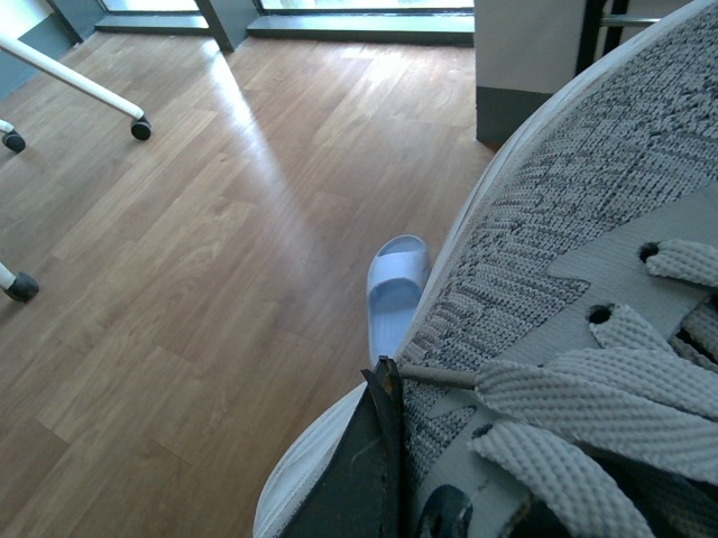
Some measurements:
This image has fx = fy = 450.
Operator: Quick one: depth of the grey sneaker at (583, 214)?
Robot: 0.089 meters
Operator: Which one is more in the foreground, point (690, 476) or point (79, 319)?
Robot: Point (690, 476)
